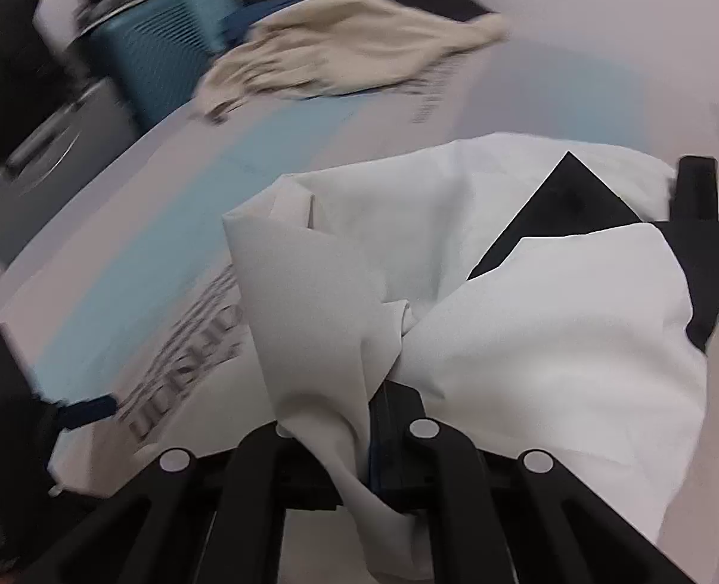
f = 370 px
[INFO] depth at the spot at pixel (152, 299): 34.0 cm
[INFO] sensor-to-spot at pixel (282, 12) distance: 56.5 cm
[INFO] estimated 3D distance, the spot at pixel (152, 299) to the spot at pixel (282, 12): 60.8 cm
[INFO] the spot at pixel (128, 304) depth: 33.9 cm
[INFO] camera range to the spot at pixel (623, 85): 45.3 cm
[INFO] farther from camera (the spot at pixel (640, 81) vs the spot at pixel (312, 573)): the spot at pixel (640, 81)
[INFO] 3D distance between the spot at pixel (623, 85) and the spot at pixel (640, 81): 6.5 cm
